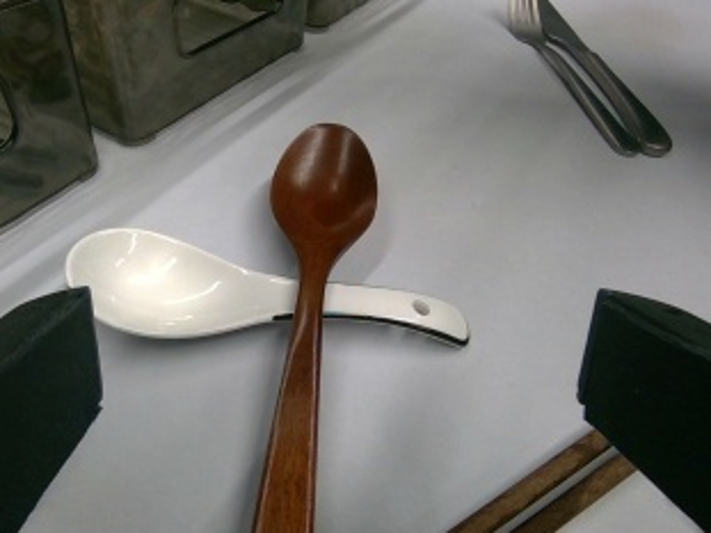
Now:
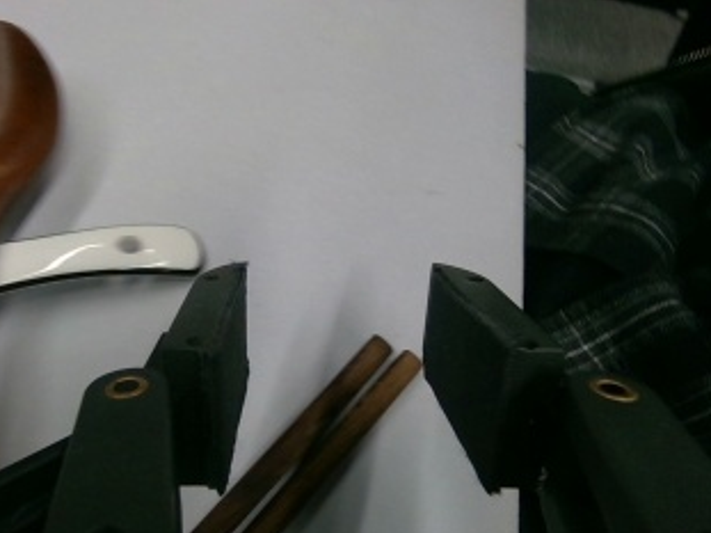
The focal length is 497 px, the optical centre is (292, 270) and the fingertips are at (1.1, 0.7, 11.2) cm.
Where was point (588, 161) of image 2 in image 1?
out of view
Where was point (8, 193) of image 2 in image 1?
[339, 246]
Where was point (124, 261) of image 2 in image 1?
[417, 319]
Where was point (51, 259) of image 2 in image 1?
[368, 303]
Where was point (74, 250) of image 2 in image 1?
[384, 301]
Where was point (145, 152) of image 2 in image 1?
[421, 240]
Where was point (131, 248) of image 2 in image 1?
[423, 311]
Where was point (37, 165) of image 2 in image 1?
[360, 232]
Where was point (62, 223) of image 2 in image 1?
[359, 279]
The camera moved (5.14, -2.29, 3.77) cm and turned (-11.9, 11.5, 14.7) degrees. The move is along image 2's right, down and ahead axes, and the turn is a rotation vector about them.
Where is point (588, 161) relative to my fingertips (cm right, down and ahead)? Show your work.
In image 1: out of view, so can't triangulate
Estimated depth ≈ 29.7 cm
Right of the camera ≈ 17.9 cm
Down from the camera ≈ -6.6 cm
Offset = (right, down, depth) - fingertips = (17.9, -6.6, 29.7) - (1.1, 0.7, 11.2) = (16.8, -7.3, 18.5) cm
Between the fingers? no
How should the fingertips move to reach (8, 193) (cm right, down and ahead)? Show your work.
In image 1: (339, 246)
Lens distortion: small
With the camera's turn undone = (339, 246) rotated by (11.9, -11.5, -14.7) degrees = (218, 142)
Shift in x = 218 - 8 = 210 px
Pixels from centre = 218 - 292 = -74 px
Depth = (focal length * move right - pixels from centre * move ahead) / shift = (497 * 5.14 - (-74) * 3.77) / 210 = (2554.58 - (-278.98)) / 210 = 2833.56 / 210 = 13.5 cm
Right of the camera = (x - centre x) * depth / focal length = (8 - 292) * 13.5 / 497 = -7.7 cm
Down from the camera = (y - centre y) * depth / focal length = (193 - 270) * 13.5 / 497 = -2.1 cm
Offset = (right, down, depth) - fingertips = (-7.7, -2.1, 13.5) - (1.1, 0.7, 11.2) = (-8.8, -2.8, 2.3) cm
Between the fingers? no
